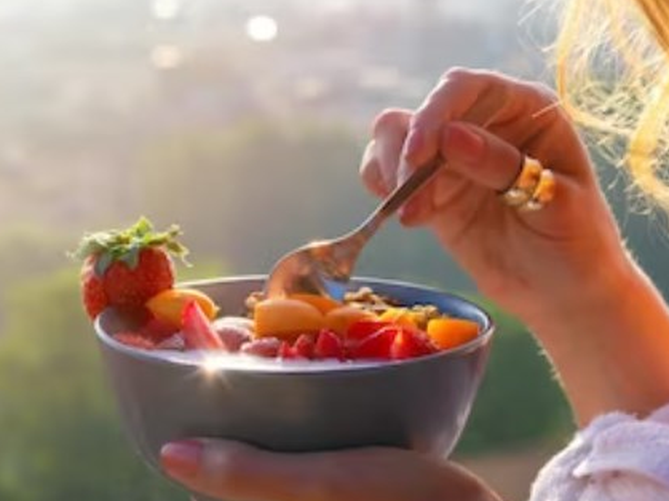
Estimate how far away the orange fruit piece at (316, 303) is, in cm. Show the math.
Endpoints: (285, 296), (340, 304)
True size: about 2.5 cm
Apparent size = sqrt((340 - 285)^2 + (304 - 296)^2) = 56 px
Focal length: about 1610 px
Depth = focal length * true size / apparent size = 1610 * 2.5 / 56 = 71.9 cm
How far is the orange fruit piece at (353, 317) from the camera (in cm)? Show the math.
Endpoints: (326, 328), (364, 308)
True size: about 1.9 cm
Apparent size = sqrt((364 - 326)^2 + (328 - 308)^2) = 43 px
Depth = focal length * true size / apparent size = 1610 * 1.9 / 43 = 71.1 cm
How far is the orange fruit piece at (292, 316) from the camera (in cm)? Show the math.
Endpoints: (252, 318), (323, 318)
True size: about 3.1 cm
Apparent size = 323 - 252 = 71 px
Depth = focal length * true size / apparent size = 1610 * 3.1 / 71 = 70.3 cm
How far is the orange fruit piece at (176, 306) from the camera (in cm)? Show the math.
Endpoints: (148, 312), (212, 299)
True size: about 3.0 cm
Apparent size = sqrt((212 - 148)^2 + (312 - 299)^2) = 65 px
Depth = focal length * true size / apparent size = 1610 * 3.0 / 65 = 74.3 cm
